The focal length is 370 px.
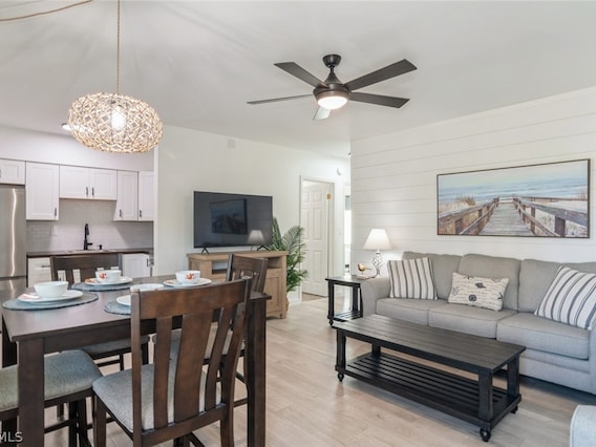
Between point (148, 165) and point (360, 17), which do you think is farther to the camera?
point (148, 165)

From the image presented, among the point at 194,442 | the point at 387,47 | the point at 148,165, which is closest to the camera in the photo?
the point at 194,442

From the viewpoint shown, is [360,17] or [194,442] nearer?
[194,442]

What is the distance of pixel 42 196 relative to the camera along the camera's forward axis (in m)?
4.79

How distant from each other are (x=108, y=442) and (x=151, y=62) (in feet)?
8.51

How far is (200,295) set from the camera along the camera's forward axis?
4.52ft

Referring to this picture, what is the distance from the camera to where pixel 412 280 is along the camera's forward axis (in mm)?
4120

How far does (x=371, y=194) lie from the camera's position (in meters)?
5.22

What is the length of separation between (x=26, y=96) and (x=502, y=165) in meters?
4.81

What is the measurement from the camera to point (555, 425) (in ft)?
8.02

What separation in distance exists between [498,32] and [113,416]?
9.88ft

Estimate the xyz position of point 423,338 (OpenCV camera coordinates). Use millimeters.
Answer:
(944, 868, 2844)

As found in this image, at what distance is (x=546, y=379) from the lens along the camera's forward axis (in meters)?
2.92

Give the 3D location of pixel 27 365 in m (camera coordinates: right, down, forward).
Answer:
(-1.02, 0.54, 1.36)

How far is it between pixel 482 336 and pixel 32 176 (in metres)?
5.47

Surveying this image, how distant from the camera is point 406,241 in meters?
4.84

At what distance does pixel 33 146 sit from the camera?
15.5 feet

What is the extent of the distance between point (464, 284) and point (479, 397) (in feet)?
5.13

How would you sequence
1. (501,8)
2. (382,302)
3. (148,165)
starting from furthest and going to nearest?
(148,165), (382,302), (501,8)

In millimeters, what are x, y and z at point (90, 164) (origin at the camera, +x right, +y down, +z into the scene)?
(-2966, -848, 5205)

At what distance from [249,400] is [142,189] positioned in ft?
14.7

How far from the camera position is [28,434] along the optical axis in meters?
1.38

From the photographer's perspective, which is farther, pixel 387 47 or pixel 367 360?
pixel 367 360
